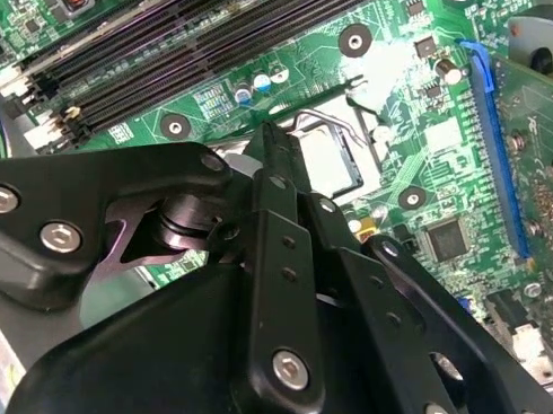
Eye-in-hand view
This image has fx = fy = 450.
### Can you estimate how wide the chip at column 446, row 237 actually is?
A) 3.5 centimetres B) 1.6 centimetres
B

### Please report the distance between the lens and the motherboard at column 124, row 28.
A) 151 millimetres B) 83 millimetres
A

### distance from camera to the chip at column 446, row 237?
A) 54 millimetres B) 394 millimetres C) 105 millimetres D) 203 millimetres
D

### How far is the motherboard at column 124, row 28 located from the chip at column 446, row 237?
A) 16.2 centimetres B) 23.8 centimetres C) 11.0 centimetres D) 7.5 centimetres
A

